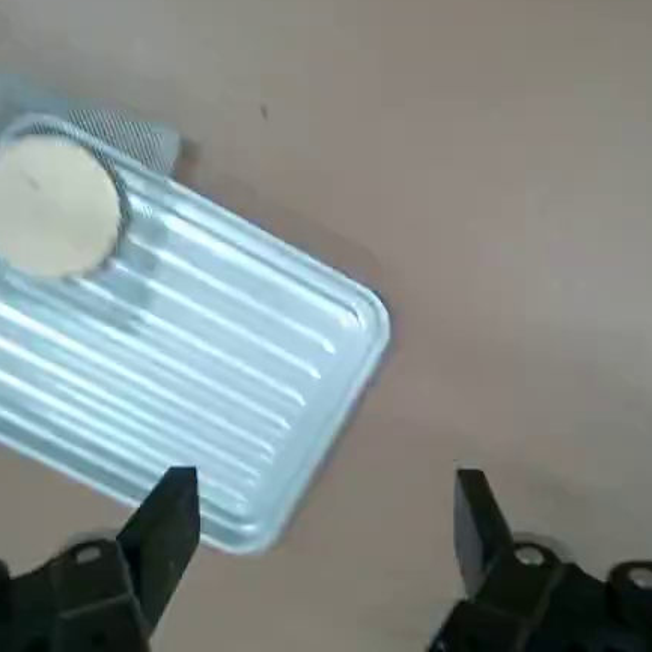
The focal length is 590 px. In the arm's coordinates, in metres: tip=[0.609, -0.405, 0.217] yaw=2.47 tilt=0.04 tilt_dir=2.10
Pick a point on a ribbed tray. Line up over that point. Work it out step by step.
Ribbed tray: at (163, 351)
Going straight down, the gripper lands at: (338, 330)
Error right in the picture ≈ -0.112 m
Error up in the picture ≈ -0.014 m
Picture right, in the arm's axes = (cos(yaw), sin(yaw)) = (cos(2.47), sin(2.47)) = (-0.783, 0.622)
Picture up, in the arm's axes = (-sin(yaw), cos(yaw)) = (-0.622, -0.783)
Move = error right × picture right + error up × picture up = -0.112 × (-0.783, 0.622) + (-0.014) × (-0.622, -0.783) = (0.096, -0.059) m
Goal = tip + move = (0.609, -0.405) + (0.096, -0.059) = (0.705, -0.464) m
Length of the move = √(0.096² + (-0.059)²) = 0.113 m
Lined up already (within 0.02 m)? 0.113 ≥ 0.02, so no
